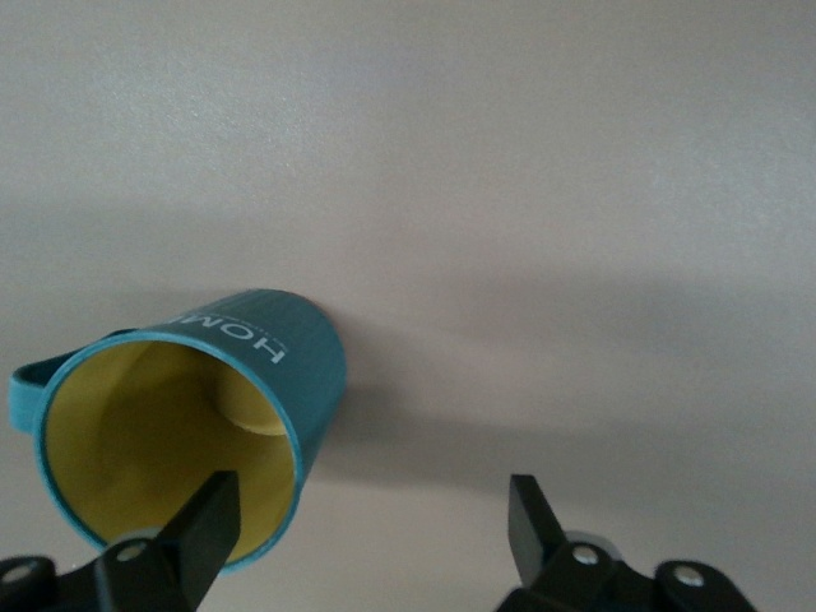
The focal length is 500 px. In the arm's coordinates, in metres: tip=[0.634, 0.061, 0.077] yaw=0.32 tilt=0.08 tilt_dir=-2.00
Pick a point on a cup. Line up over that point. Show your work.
Cup: pixel (231, 385)
Going straight down, the gripper lands at: (396, 402)
Offset right in the picture ≈ -0.080 m
Offset up in the picture ≈ 0.009 m
Picture right, in the arm's axes = (cos(yaw), sin(yaw)) = (cos(0.32), sin(0.32)) = (0.949, 0.315)
Picture up, in the arm's axes = (-sin(yaw), cos(yaw)) = (-0.315, 0.949)
Move = offset right × picture right + offset up × picture up = -0.080 × (0.949, 0.315) + 0.009 × (-0.315, 0.949) = (-0.079, -0.017) m
Target = tip + move = (0.634, 0.061) + (-0.079, -0.017) = (0.555, 0.044) m
Distance to move = √((-0.079)² + (-0.017)²) = 0.081 m
Lined up already (within 0.02 m)? 0.081 ≥ 0.02, so no
